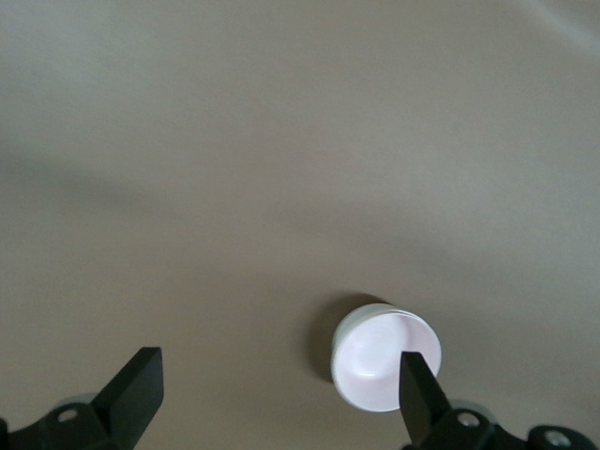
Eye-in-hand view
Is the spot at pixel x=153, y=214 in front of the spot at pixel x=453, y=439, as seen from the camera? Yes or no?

no

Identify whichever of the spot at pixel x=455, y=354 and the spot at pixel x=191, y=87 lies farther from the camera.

Looks like the spot at pixel x=455, y=354.

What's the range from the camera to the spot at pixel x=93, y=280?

Looks like 41.7 cm.

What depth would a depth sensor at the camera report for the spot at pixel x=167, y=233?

Estimated at 41.8 cm.

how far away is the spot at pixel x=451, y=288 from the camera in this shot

Maybe 47.7 cm.

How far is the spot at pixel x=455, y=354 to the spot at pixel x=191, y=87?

Straight line: 43.3 cm.

